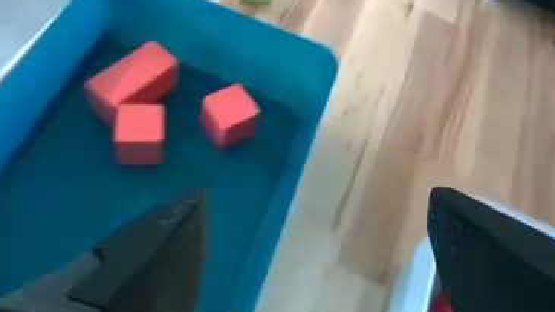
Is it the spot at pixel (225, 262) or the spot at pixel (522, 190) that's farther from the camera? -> spot at pixel (522, 190)
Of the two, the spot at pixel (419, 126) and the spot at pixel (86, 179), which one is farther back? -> spot at pixel (419, 126)
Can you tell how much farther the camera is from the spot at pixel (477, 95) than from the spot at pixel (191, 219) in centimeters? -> 35.4
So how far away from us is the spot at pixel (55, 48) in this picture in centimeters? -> 32.6
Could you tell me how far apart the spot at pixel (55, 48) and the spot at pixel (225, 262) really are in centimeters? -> 18.1
